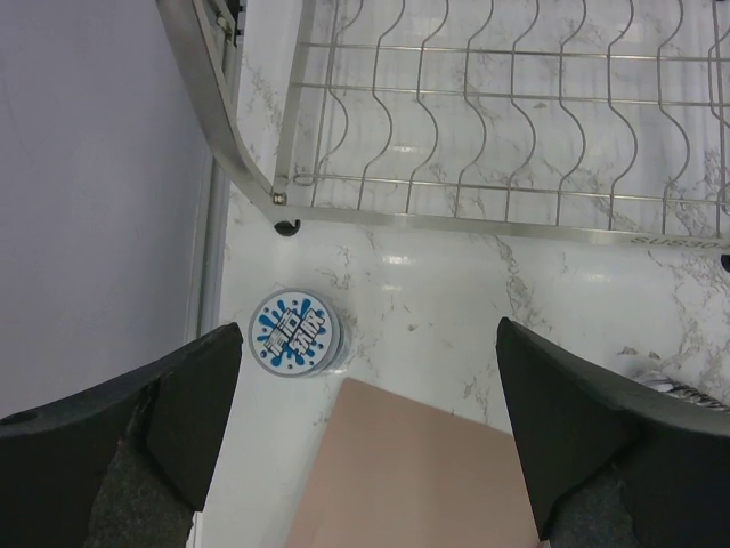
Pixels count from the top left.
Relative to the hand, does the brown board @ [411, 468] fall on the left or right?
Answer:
right
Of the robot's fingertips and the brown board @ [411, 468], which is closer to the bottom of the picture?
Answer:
the brown board @ [411, 468]
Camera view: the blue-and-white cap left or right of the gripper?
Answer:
left
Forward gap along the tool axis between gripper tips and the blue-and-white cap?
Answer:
8.9 centimetres
